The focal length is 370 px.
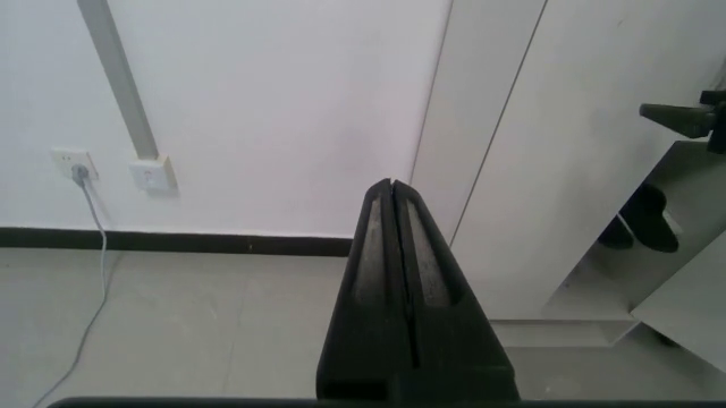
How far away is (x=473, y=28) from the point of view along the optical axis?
1.407 feet

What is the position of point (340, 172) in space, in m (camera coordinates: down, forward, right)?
(-0.068, 0.702, -0.036)

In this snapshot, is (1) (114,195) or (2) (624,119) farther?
(1) (114,195)

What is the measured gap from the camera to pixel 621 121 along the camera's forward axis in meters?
0.383

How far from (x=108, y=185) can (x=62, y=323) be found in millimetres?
274

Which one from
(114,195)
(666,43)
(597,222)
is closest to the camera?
(666,43)

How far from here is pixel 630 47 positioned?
0.330m

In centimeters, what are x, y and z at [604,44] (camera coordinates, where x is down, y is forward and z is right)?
(-14.7, 32.6, 21.8)

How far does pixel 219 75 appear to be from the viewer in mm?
569

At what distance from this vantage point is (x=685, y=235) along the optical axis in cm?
59.2

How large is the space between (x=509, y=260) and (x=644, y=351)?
1.751 ft

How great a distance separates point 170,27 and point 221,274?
1.566 feet

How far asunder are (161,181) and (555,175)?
24.91 inches

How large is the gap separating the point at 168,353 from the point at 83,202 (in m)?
0.335

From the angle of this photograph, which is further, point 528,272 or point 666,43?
point 528,272

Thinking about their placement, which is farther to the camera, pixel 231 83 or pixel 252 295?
pixel 252 295

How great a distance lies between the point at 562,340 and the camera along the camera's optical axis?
78.3 centimetres

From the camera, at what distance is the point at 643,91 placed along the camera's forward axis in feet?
1.184

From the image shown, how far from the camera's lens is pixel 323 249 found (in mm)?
828

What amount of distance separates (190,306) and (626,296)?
855 millimetres

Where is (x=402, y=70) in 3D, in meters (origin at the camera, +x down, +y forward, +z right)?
(-0.217, 0.580, 0.067)

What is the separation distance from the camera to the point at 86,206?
28.38 inches

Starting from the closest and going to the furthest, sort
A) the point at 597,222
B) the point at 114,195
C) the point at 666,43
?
the point at 666,43 < the point at 597,222 < the point at 114,195
